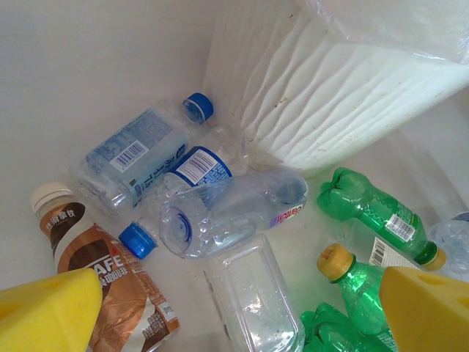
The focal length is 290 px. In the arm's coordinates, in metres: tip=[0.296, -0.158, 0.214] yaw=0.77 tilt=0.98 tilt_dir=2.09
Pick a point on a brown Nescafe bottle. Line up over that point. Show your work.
Brown Nescafe bottle: at (135, 320)
Where the gripper would land: (172, 308)
Offset right in the picture ≈ -0.027 m
Offset up in the picture ≈ -0.009 m
Picture right, in the arm's axes = (cos(yaw), sin(yaw)) = (cos(0.77), sin(0.77)) = (0.718, 0.696)
Picture up, in the arm's axes = (-sin(yaw), cos(yaw)) = (-0.696, 0.718)
Move = offset right × picture right + offset up × picture up = -0.027 × (0.718, 0.696) + (-0.009) × (-0.696, 0.718) = (-0.013, -0.025) m
Goal = tip + move = (0.296, -0.158) + (-0.013, -0.025) = (0.283, -0.183) m
Distance to move = √((-0.013)² + (-0.025)²) = 0.028 m
Already lined up (within 0.02 m)? 0.028 ≥ 0.02, so no
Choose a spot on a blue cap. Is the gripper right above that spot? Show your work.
Blue cap: at (134, 237)
Where the gripper would land: (172, 308)
Offset right in the picture ≈ -0.037 m
Offset up in the picture ≈ 0.055 m
Picture right, in the arm's axes = (cos(yaw), sin(yaw)) = (cos(0.77), sin(0.77)) = (0.718, 0.696)
Picture up, in the arm's axes = (-sin(yaw), cos(yaw)) = (-0.696, 0.718)
Move = offset right × picture right + offset up × picture up = -0.037 × (0.718, 0.696) + 0.055 × (-0.696, 0.718) = (-0.065, 0.014) m
Goal = tip + move = (0.296, -0.158) + (-0.065, 0.014) = (0.231, -0.144) m
Distance to move = √((-0.065)² + 0.014²) = 0.066 m
Lined up (within 0.02 m)? 0.066 ≥ 0.02, so no
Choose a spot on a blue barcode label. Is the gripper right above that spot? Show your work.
Blue barcode label: at (135, 150)
Where the gripper would land: (172, 308)
Offset right in the picture ≈ -0.047 m
Offset up in the picture ≈ 0.127 m
Picture right, in the arm's axes = (cos(yaw), sin(yaw)) = (cos(0.77), sin(0.77)) = (0.718, 0.696)
Picture up, in the arm's axes = (-sin(yaw), cos(yaw)) = (-0.696, 0.718)
Move = offset right × picture right + offset up × picture up = -0.047 × (0.718, 0.696) + 0.127 × (-0.696, 0.718) = (-0.122, 0.058) m
Goal = tip + move = (0.296, -0.158) + (-0.122, 0.058) = (0.174, -0.100) m
Distance to move = √((-0.122)² + 0.058²) = 0.135 m
Lined up (within 0.02 m)? 0.135 ≥ 0.02, so no
